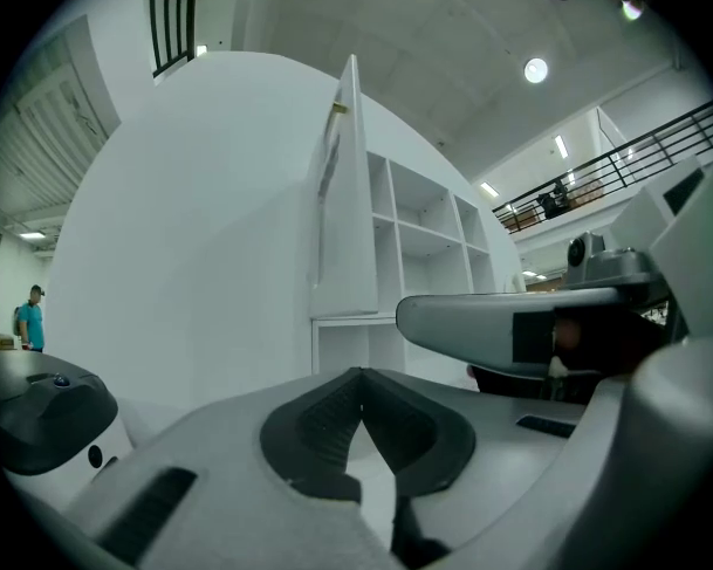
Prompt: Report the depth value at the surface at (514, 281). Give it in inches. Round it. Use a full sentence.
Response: The surface at (514, 281) lies at roughly 58 inches from the camera.

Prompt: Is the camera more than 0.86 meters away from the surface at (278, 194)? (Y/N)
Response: N

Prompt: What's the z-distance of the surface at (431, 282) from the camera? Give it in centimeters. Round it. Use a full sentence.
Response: The surface at (431, 282) appears at a camera distance of 89 centimeters.

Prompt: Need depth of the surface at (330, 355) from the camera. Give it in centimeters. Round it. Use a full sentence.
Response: Along the camera's viewing axis, the surface at (330, 355) is 62 centimeters out.

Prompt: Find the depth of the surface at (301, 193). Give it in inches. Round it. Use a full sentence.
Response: From where the picture was taken, the surface at (301, 193) is about 27 inches away.

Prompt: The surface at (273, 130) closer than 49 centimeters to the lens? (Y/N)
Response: N

